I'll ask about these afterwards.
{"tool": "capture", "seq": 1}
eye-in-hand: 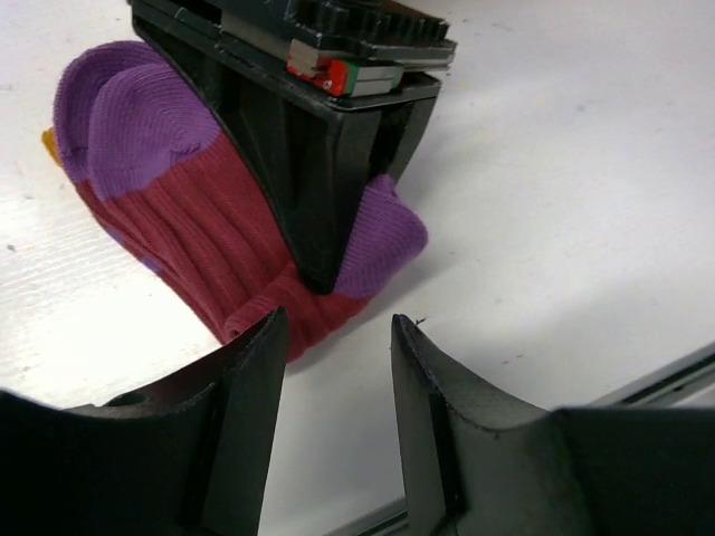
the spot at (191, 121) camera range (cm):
18.6
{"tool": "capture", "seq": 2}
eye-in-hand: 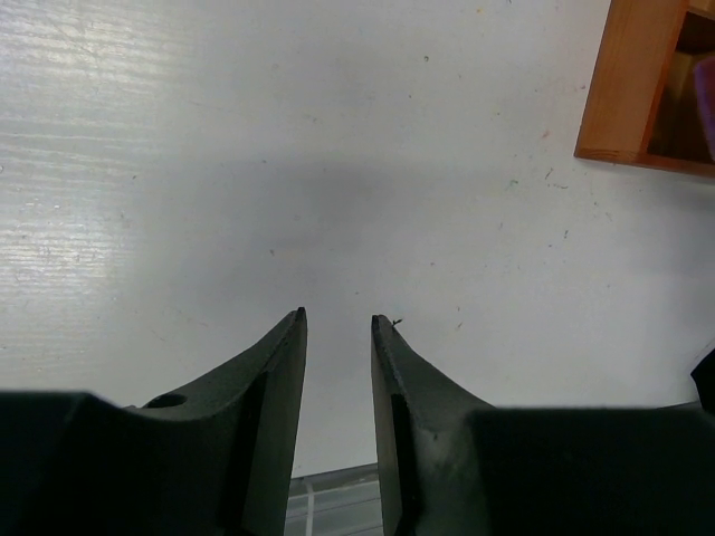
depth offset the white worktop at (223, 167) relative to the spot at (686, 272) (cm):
-16.7
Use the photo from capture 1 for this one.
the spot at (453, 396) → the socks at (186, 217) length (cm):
13.7
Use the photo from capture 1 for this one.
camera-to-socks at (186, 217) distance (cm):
17.6
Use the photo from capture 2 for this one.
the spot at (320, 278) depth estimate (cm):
26.9
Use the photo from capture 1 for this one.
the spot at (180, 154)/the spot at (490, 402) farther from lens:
spot at (180, 154)
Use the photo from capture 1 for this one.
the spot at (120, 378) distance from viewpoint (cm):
18.5
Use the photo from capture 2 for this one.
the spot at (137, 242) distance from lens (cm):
22.6
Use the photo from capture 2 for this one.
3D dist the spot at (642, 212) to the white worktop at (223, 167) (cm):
32.8
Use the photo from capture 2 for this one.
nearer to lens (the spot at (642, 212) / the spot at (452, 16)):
spot at (452, 16)
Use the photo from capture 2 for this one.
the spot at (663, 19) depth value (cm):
24.9
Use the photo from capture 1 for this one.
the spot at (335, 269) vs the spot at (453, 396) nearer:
spot at (453, 396)
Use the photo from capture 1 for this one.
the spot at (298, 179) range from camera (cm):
15.2
